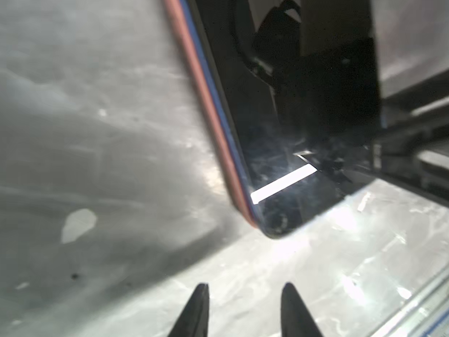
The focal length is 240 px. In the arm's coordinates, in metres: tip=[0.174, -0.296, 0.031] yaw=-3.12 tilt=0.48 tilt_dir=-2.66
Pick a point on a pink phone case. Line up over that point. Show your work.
Pink phone case: at (199, 91)
Where the gripper would land: (222, 260)
Error right in the picture ≈ -0.008 m
Error up in the picture ≈ 0.074 m
Picture right, in the arm's axes = (cos(yaw), sin(yaw)) = (cos(-3.12), sin(-3.12)) = (-1.000, -0.022)
Picture up, in the arm's axes = (-sin(yaw), cos(yaw)) = (0.022, -1.000)
Move = error right * picture right + error up * picture up = -0.008 * (-1.000, -0.022) + 0.074 * (0.022, -1.000) = (0.010, -0.074) m
Target = tip + move = (0.174, -0.296) + (0.010, -0.074) = (0.184, -0.370) m
Distance to move = sqrt(0.010^2 + (-0.074)^2) = 0.075 m
Lined up before moving (within 0.02 m)? 0.075 >= 0.02, so no
